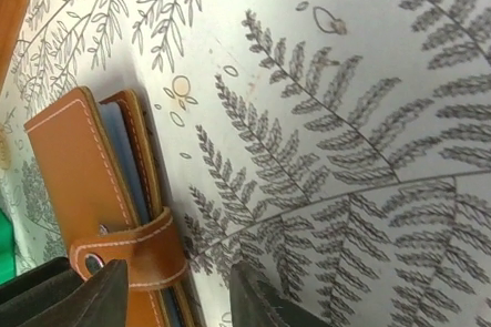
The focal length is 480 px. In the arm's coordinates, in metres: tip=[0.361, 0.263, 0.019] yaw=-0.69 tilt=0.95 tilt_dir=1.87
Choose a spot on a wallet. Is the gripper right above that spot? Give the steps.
Wallet: pixel (90, 140)
Spot straight below the gripper: (217, 253)
Offset right in the image ≈ -0.039 m
Offset up in the image ≈ 0.034 m
Image right, in the arm's axes = (cos(yaw), sin(yaw)) = (cos(-0.69), sin(-0.69)) = (0.771, -0.637)
Image up, in the arm's axes = (-sin(yaw), cos(yaw)) = (0.637, 0.771)
Move = offset right × image right + offset up × image up = -0.039 × (0.771, -0.637) + 0.034 × (0.637, 0.771) = (-0.008, 0.051) m
New position = tip + move = (0.361, 0.263) + (-0.008, 0.051) = (0.353, 0.314) m
Length of the move = √((-0.008)² + 0.051²) = 0.052 m
Lined up (within 0.02 m)? 0.052 ≥ 0.02, so no
